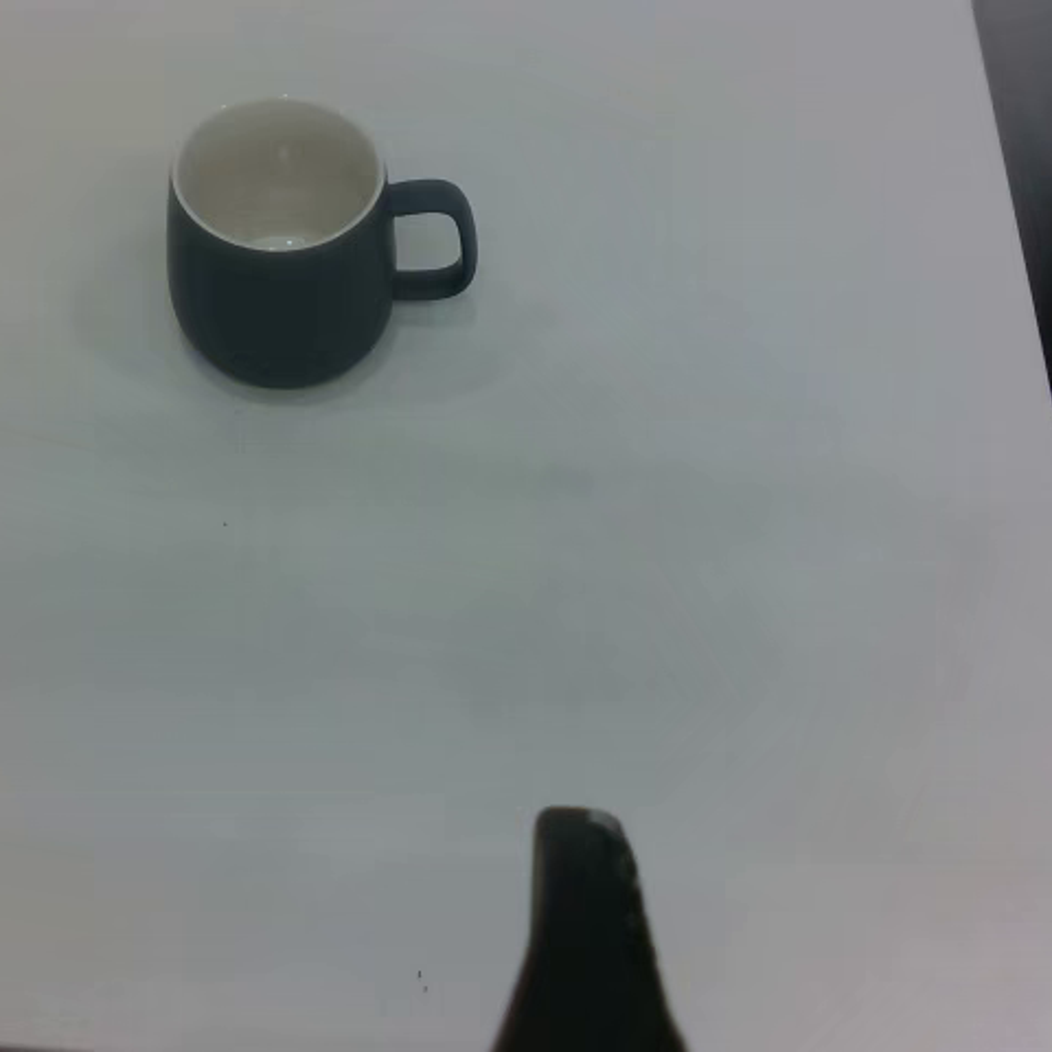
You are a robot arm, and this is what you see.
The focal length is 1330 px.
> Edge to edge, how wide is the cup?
The span of the cup from edge to edge is 10.5 cm.
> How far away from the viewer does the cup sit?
The camera is separated from the cup by 56.2 cm.
